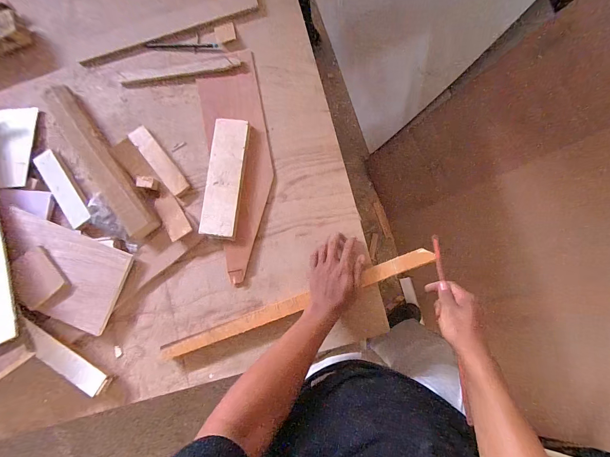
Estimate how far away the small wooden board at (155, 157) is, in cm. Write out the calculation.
Endpoints: (135, 128), (183, 194)
Actual size ≈ 17.1 cm
Size in the image = √((183 - 135)² + (194 - 128)²) = 82 px
Focal length ≈ 300 px
Depth = focal length · actual size / size in the image = 300 · 17.1 / 82 = 62.6 cm
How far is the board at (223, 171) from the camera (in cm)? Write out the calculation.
Endpoints: (232, 119), (215, 238)
Actual size ≈ 24.8 cm
Size in the image = √((232 - 215)² + (238 - 119)²) = 120 px
Depth = focal length · actual size / size in the image = 300 · 24.8 / 120 = 62.0 cm
